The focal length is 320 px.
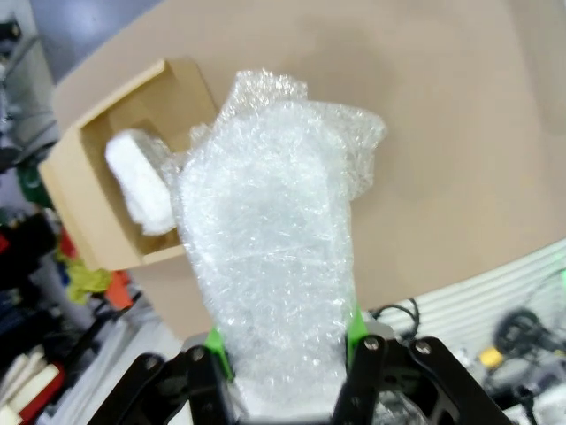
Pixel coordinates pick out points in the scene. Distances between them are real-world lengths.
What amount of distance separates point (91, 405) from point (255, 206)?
1.725 meters

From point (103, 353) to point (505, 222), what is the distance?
6.721ft

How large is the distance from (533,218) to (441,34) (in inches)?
13.17

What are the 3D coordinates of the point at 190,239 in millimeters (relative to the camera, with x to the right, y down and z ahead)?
(-32, 7, 102)

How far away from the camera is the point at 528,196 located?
0.420 metres

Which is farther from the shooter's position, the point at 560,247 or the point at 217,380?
the point at 560,247

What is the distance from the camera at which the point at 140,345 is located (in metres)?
1.630

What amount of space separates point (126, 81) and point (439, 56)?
46.8 centimetres

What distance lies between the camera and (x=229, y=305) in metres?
0.109

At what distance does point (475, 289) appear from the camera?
644 millimetres

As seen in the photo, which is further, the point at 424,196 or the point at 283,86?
the point at 424,196

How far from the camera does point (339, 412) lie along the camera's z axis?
3.00 inches

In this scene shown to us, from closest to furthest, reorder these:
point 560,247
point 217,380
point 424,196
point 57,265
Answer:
point 217,380
point 424,196
point 560,247
point 57,265

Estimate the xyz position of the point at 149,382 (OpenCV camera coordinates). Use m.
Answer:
(-0.047, 0.056, 0.093)

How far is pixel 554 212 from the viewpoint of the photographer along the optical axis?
0.420 meters

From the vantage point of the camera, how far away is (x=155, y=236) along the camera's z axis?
0.495 meters

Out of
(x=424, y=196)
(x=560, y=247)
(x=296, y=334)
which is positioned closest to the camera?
(x=296, y=334)

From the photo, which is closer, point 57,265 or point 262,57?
point 262,57

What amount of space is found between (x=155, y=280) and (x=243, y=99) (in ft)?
1.720

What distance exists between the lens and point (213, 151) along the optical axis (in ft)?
0.315

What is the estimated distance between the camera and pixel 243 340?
0.115 meters

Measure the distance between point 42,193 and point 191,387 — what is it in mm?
1767

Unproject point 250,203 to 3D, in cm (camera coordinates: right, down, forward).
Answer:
(-1.1, -0.4, 9.8)
